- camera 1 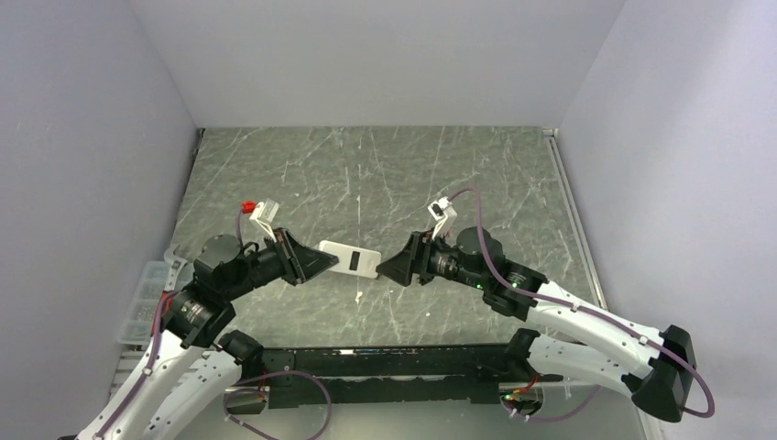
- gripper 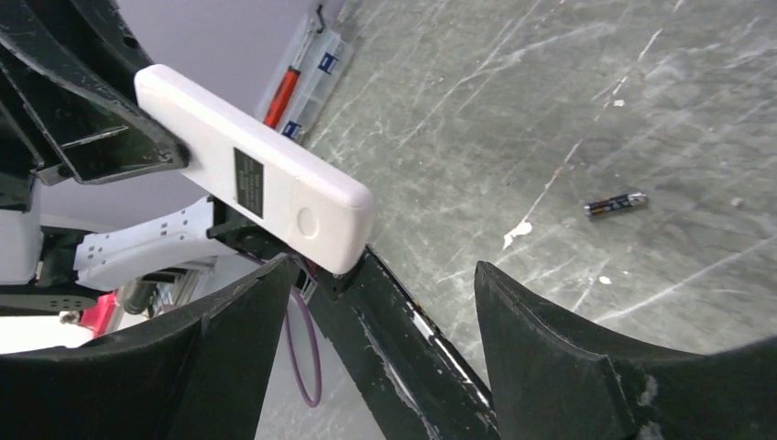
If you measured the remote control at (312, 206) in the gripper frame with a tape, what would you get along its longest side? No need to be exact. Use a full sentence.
The physical length of the remote control at (312, 206) in the gripper frame comes to roughly 133 millimeters.
